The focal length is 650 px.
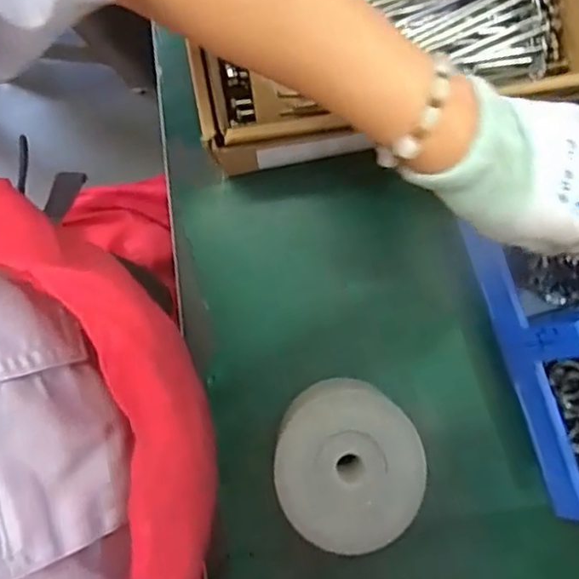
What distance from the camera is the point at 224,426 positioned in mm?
478

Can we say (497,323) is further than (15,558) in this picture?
Yes

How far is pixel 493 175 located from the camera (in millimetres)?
317

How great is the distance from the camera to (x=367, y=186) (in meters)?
0.46

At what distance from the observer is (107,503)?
276 millimetres

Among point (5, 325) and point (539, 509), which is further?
point (539, 509)

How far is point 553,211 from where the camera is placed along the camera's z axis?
0.32m

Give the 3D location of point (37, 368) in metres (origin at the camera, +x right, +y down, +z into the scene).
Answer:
(-0.093, 0.026, 0.254)

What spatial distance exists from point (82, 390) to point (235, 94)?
23.9 cm

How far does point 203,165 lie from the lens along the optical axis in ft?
1.56

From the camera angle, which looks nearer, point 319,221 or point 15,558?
point 15,558

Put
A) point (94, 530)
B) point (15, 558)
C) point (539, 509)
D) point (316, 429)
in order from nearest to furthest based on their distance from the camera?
point (15, 558)
point (94, 530)
point (316, 429)
point (539, 509)

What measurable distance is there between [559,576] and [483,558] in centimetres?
4.8

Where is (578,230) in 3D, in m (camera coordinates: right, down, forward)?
(0.148, -0.032, 0.327)

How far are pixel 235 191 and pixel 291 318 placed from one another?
0.10 metres

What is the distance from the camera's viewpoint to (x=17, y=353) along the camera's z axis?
0.25 m

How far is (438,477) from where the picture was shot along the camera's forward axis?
472 millimetres

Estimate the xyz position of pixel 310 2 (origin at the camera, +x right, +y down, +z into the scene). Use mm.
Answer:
(10, -135, 286)

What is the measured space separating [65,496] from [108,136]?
1.06 metres

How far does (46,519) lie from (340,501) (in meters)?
0.19

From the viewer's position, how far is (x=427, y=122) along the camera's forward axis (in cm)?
30.5

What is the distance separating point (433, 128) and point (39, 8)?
0.603 feet

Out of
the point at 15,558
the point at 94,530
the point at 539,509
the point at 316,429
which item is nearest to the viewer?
the point at 15,558
